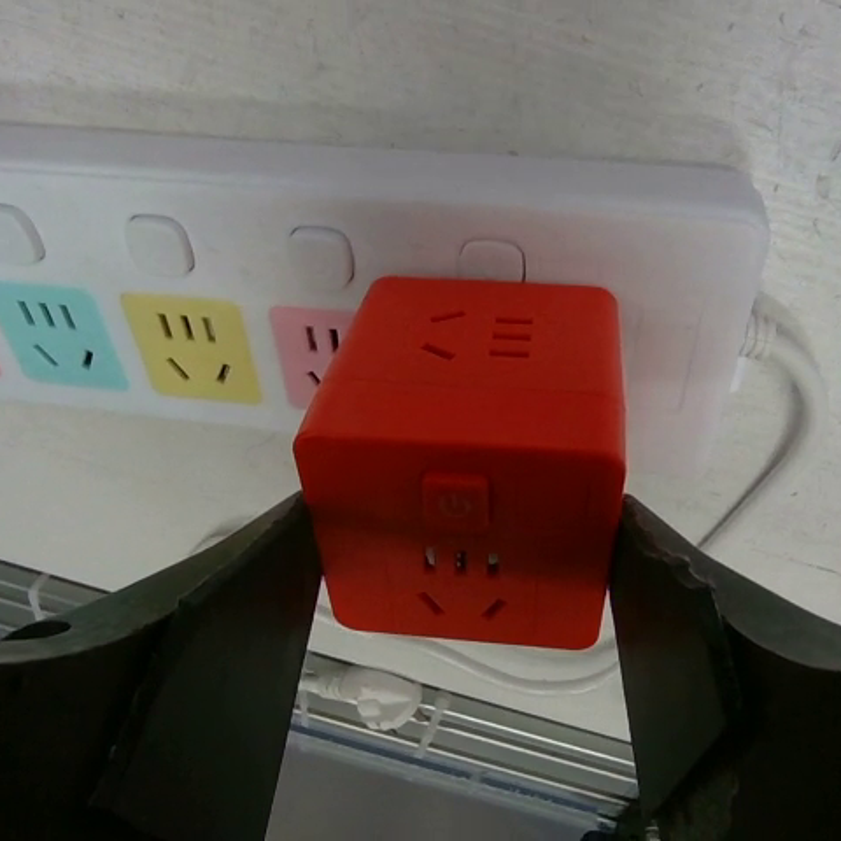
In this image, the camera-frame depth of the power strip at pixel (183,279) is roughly 17.2 centimetres.
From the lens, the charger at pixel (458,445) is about 11.7 centimetres away.
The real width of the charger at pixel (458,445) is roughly 5.7 centimetres.
